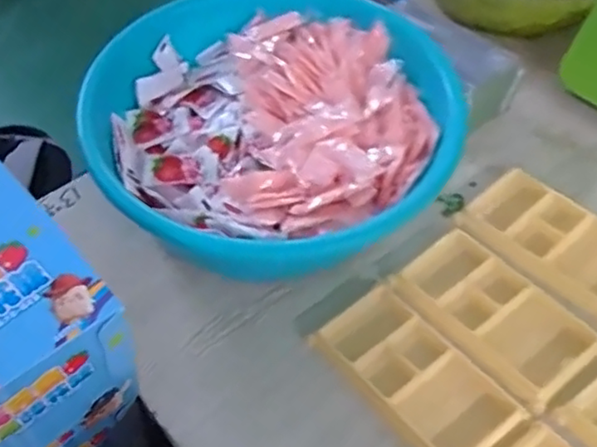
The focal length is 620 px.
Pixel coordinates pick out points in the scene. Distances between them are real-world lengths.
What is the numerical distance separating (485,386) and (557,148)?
25.3 cm

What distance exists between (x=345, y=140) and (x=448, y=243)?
0.129 meters

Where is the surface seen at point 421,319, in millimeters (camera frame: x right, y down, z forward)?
(87, 73, 485)

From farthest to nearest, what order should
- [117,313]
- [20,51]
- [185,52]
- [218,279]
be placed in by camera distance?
[20,51] > [185,52] > [218,279] > [117,313]

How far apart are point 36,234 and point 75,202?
0.657 ft

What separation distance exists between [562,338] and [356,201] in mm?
182

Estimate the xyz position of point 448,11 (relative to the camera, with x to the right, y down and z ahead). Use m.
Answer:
(0.148, -0.219, 0.717)

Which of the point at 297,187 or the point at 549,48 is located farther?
the point at 549,48

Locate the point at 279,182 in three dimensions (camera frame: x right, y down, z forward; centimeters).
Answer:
(-1.7, -2.9, 46.8)

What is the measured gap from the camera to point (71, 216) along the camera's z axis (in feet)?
1.735

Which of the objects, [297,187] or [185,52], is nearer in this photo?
[297,187]

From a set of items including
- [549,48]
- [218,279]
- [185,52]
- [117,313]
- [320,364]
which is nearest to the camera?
[117,313]

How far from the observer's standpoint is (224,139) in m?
0.510

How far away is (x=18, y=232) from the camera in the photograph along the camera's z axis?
340mm

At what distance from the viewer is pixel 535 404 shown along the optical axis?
1.502 feet

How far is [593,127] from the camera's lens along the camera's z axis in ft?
2.098

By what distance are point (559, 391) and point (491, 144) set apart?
0.231 metres

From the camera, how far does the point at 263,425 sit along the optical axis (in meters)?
0.427

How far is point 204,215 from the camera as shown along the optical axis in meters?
0.439

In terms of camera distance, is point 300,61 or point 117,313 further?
point 300,61

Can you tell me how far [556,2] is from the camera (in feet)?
2.208

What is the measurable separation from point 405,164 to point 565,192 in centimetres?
18.7

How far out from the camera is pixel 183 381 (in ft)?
1.462
